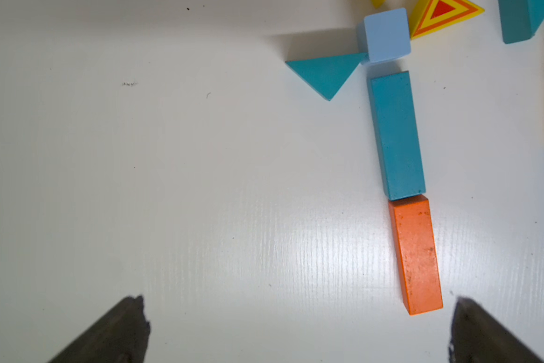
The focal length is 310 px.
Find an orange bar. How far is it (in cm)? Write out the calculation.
Pixel: (415, 253)
Endpoints: (408, 198), (425, 312)
Span in pixels = √((425 − 408)² + (312 − 198)²) = 115 px
Actual span ≈ 9.2 cm
Depth = focal length × actual span / span in pixels = 310 × 9.2 / 115 = 24.8 cm
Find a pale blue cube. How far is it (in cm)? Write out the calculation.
Pixel: (385, 33)
Endpoints: (359, 41), (408, 32)
Span in pixels = √((408 − 359)² + (41 − 32)²) = 50 px
Actual span ≈ 3.3 cm
Depth = focal length × actual span / span in pixels = 310 × 3.3 / 50 = 20.5 cm
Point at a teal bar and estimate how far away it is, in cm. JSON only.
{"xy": [395, 135], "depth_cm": 23.9}
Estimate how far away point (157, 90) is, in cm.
24.6
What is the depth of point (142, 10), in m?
0.238
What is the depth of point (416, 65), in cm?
24.7
